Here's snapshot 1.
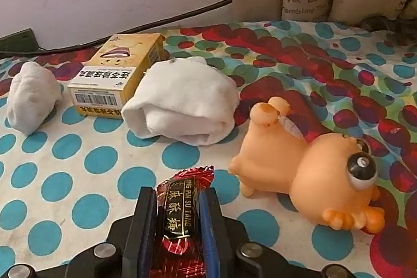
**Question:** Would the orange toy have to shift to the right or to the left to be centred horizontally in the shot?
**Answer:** left

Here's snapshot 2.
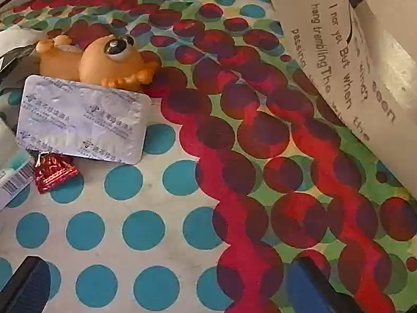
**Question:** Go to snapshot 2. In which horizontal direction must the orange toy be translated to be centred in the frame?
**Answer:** right

